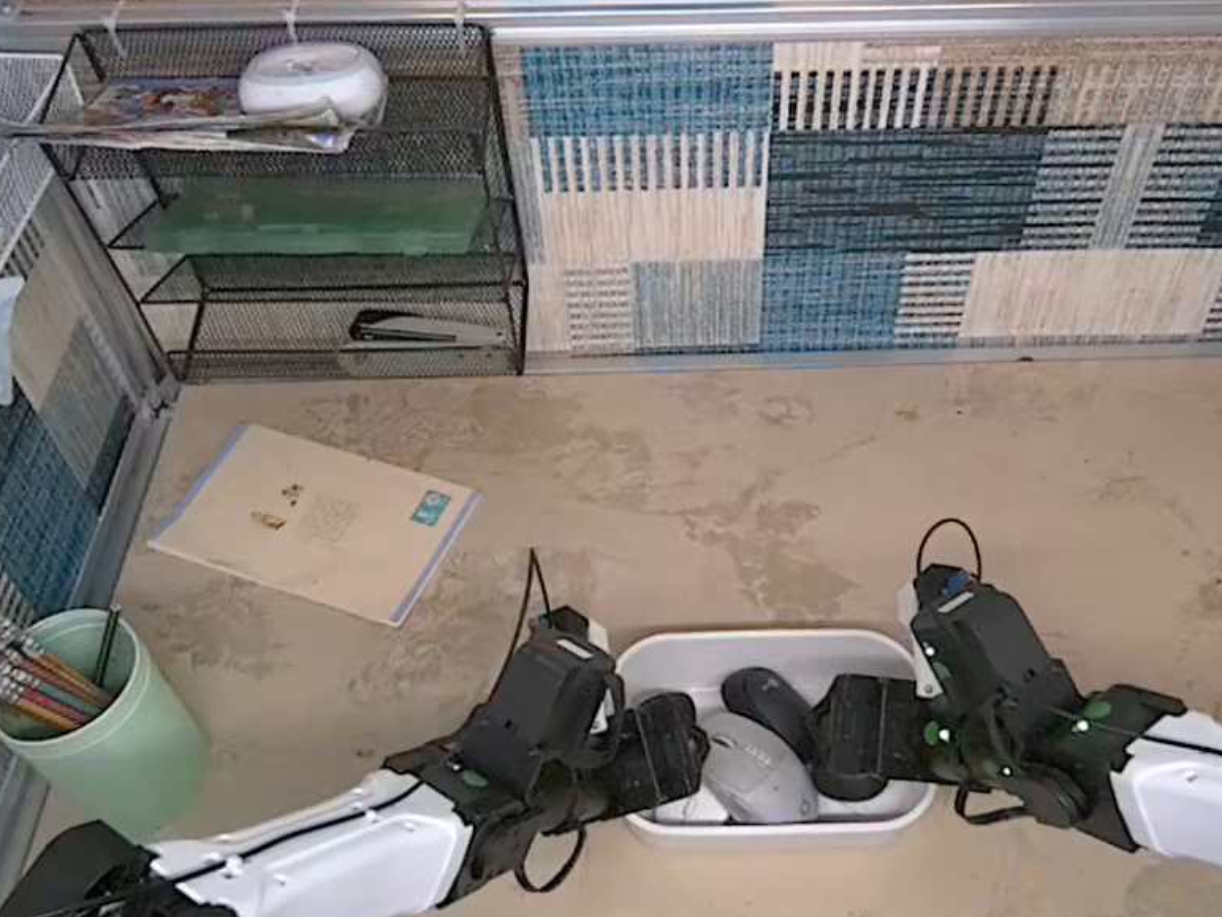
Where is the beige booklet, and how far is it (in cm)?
(334, 529), 109.7 cm
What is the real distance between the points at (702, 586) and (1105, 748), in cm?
47.6
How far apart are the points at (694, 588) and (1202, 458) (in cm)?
51.2
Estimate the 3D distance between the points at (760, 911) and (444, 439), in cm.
54.3
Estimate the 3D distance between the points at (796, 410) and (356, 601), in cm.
45.7
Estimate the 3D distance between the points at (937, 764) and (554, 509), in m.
0.47
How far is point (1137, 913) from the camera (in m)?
0.88
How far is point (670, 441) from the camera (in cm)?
116.9
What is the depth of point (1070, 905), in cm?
87.9
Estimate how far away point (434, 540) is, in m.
1.09
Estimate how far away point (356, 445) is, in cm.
116.4
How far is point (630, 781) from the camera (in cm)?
80.2
